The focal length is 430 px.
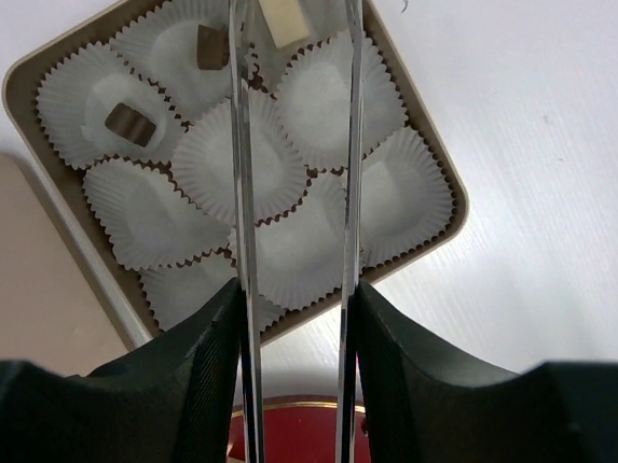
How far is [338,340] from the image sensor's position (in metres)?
0.284

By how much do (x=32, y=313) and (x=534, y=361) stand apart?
34.0 cm

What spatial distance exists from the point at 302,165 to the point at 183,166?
0.067 meters

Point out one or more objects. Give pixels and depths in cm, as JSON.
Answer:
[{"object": "tin box", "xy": [12, 85], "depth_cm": 20.1}]

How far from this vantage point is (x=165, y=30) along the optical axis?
0.228m

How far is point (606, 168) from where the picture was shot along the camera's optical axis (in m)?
0.282

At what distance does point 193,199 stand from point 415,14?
0.586ft

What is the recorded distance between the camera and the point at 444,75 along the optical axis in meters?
0.270

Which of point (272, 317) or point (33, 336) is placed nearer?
point (272, 317)

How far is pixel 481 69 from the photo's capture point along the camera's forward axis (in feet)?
0.888

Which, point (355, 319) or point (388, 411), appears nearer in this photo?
point (388, 411)

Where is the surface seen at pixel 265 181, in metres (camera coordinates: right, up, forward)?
(-0.026, 0.030, 0.256)

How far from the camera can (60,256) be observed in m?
0.267

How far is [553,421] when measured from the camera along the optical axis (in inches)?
1.31

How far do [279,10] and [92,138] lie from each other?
5.01 inches

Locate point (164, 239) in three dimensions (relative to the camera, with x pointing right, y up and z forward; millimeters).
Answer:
(-83, -5, 241)

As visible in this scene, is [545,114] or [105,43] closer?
[105,43]

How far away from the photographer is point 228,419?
0.100 m
